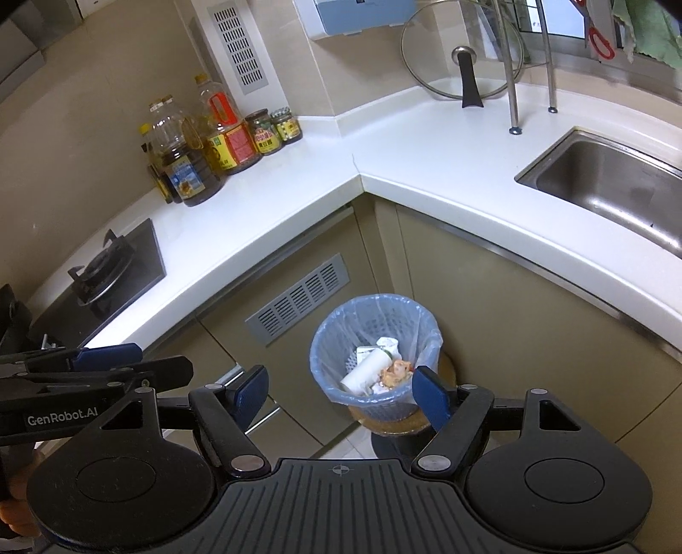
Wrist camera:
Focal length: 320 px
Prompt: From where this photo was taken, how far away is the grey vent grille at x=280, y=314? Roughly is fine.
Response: 61 centimetres

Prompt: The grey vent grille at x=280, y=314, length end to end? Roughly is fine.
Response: 23 centimetres

